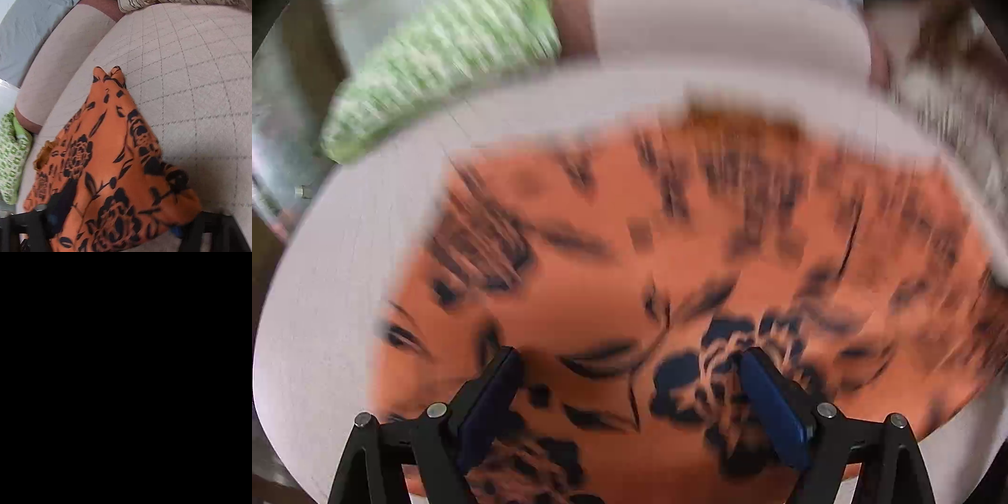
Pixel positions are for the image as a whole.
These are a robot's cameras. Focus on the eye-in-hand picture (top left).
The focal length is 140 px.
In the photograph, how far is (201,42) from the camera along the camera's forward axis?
5.70 inches

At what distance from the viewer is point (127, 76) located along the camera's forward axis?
0.739ft

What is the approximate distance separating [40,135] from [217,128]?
2.211ft

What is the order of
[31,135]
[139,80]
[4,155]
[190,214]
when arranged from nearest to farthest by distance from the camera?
[190,214], [139,80], [4,155], [31,135]

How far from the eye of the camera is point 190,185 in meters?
0.10

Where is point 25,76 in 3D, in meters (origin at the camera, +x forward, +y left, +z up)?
(0.570, 0.534, 0.294)

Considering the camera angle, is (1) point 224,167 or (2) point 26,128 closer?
(1) point 224,167

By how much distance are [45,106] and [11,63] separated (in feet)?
1.18

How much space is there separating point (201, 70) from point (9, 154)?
0.81 meters

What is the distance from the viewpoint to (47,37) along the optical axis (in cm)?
50.1

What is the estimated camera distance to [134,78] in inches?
8.27

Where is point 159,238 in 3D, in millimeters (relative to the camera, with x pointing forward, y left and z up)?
(89, -33, -98)

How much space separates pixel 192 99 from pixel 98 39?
0.54 meters

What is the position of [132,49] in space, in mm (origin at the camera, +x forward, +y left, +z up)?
(253, -18, 159)

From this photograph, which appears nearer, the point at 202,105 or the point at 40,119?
the point at 202,105

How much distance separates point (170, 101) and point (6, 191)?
0.93 metres

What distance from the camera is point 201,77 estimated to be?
0.431 feet

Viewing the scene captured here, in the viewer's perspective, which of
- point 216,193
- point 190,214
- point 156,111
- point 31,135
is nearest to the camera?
point 190,214

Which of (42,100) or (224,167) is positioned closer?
(224,167)

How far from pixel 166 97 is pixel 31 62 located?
2.383 ft

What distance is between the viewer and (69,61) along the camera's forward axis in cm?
51.5

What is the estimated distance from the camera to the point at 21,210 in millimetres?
445

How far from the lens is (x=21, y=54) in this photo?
0.50m
